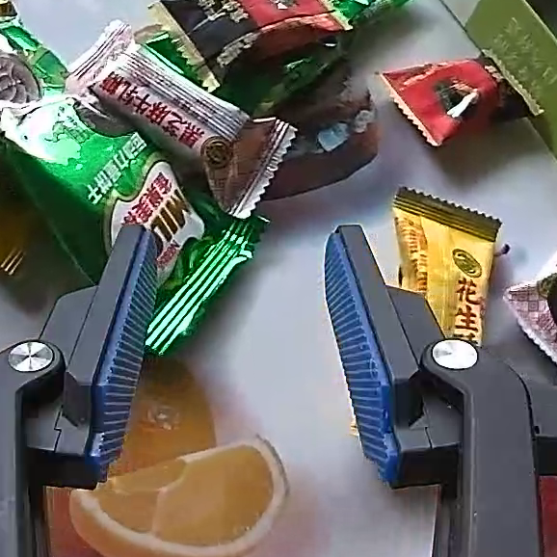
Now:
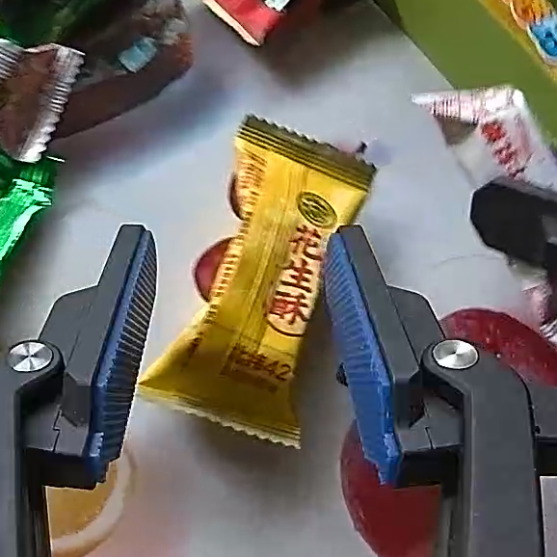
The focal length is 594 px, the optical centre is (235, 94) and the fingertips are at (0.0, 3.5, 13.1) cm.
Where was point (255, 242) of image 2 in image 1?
[434, 295]
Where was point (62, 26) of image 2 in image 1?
[275, 101]
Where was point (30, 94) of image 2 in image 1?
[249, 159]
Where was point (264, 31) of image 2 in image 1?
[443, 136]
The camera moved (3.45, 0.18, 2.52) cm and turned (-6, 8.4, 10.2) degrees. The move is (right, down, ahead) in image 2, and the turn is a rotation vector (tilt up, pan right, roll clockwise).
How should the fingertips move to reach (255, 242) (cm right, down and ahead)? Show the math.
Same point in image 1: (434, 295)
Lens distortion: too large to triangulate
Estimated depth ~ 13.4 cm
Right of the camera = (x - centre x) * depth / focal length = (255 - 235) * 13.4 / 594 = 0.5 cm
Down from the camera = (y - centre y) * depth / focal length = (242 - 94) * 13.4 / 594 = 3.3 cm
Offset = (right, down, depth) - fingertips = (0.5, 3.3, 13.4) - (0.0, 3.5, 13.1) = (0.5, -0.2, 0.3) cm
Between the fingers? yes
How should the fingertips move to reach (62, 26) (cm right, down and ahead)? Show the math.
Same point in image 1: (275, 101)
Lens distortion: small
With the camera's turn undone = (275, 101) rotated by (6, -8.4, -10.2) degrees = (183, 39)
Parallax in x = 183 - 62 = 121 px
Pixels from centre = 183 - 235 = -52 px
Depth = (focal length * move right - pixels from centre * move ahead) / parallax = (594 * 3.45 - (-52) * 2.52) / 121 = (2049.3 - (-131.04)) / 121 = 2180.34 / 121 = 18.0 cm
Right of the camera ~ -5.4 cm
Down from the camera ~ -2.1 cm
Offset = (right, down, depth) - fingertips = (-5.4, -2.1, 18.0) - (0.0, 3.5, 13.1) = (-5.4, -5.6, 4.9) cm
Between the fingers? no
